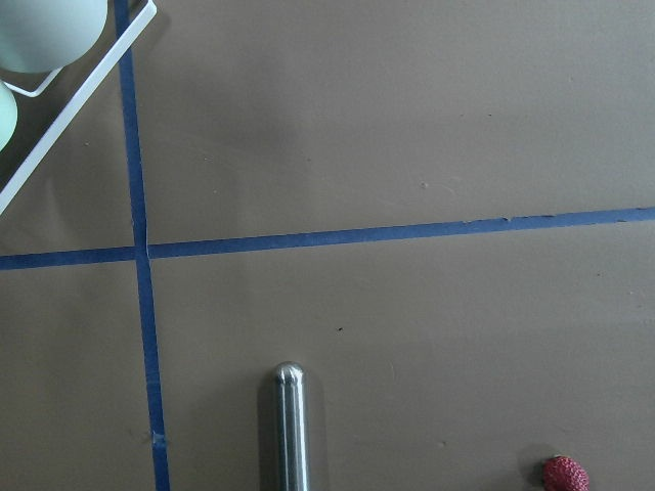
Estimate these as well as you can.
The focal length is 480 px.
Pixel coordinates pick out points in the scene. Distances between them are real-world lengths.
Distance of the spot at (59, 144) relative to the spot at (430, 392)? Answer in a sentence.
A string stretched from the spot at (430, 392) to the spot at (59, 144) would measure 31.8 cm.
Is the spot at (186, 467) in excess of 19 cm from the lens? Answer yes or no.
Yes
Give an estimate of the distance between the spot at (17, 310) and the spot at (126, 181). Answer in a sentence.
The distance of the spot at (17, 310) from the spot at (126, 181) is about 11.8 cm.
